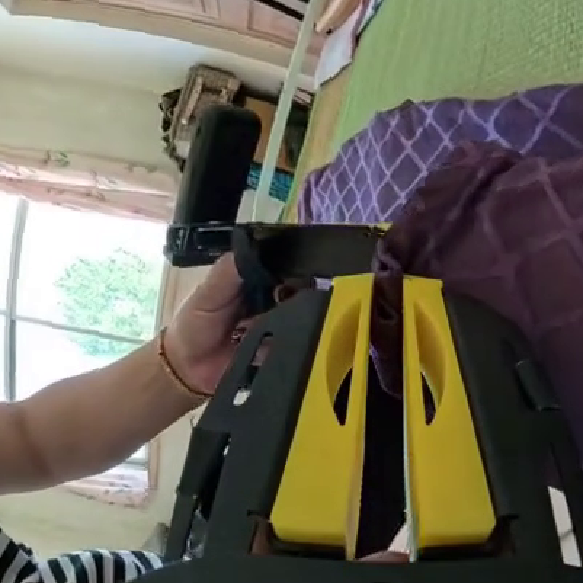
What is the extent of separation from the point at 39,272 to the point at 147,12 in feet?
8.86

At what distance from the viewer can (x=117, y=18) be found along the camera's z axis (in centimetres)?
239.6

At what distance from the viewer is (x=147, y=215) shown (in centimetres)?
377.6

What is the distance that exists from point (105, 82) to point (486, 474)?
434.3 centimetres

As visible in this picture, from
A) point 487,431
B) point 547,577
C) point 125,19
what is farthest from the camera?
point 125,19

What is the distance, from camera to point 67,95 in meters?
3.41

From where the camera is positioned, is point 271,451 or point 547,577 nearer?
point 547,577

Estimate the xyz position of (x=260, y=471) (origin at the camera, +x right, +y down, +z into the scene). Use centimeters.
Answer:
(-0.6, 3.2, 6.9)

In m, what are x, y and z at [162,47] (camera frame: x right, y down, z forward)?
(-1.022, -1.769, 2.668)

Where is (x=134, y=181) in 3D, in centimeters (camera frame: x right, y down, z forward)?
(-150.3, -101.9, 367.7)

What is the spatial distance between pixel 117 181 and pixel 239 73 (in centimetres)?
155.1

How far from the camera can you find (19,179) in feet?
11.70

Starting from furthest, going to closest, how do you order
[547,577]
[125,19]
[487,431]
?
[125,19]
[487,431]
[547,577]

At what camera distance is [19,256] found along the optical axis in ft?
12.36

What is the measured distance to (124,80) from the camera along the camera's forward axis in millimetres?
3375

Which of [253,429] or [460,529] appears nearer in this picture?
[460,529]

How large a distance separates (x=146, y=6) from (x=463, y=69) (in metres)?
2.73

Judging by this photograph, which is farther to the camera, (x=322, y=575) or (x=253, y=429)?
(x=253, y=429)

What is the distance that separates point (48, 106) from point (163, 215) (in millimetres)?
1625

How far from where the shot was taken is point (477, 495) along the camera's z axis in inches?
2.33

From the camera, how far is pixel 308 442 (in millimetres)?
73

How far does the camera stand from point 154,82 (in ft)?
10.91

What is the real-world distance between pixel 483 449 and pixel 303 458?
0.03 m
